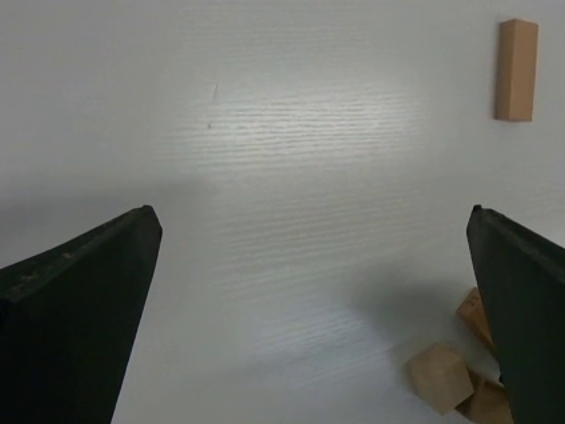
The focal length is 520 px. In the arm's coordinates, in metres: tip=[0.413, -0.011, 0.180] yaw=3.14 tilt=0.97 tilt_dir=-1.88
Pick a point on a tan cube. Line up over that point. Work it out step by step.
Tan cube: pixel (440, 376)
Spot straight below the gripper: (203, 196)
Gap right in the picture ≈ 0.151 m
Gap up in the picture ≈ -0.123 m
Picture right, in the arm's axes = (cos(yaw), sin(yaw)) = (cos(3.14), sin(3.14)) = (-1.000, 0.002)
Picture up, in the arm's axes = (-sin(yaw), cos(yaw)) = (-0.002, -1.000)
Move = gap right × picture right + gap up × picture up = 0.151 × (-1.000, 0.002) + (-0.123) × (-0.002, -1.000) = (-0.151, 0.123) m
Goal = tip + move = (0.413, -0.011) + (-0.151, 0.123) = (0.262, 0.112) m
Distance to move = √((-0.151)² + 0.123²) = 0.195 m
Lined up to begin with (within 0.02 m)? 0.195 ≥ 0.02, so no
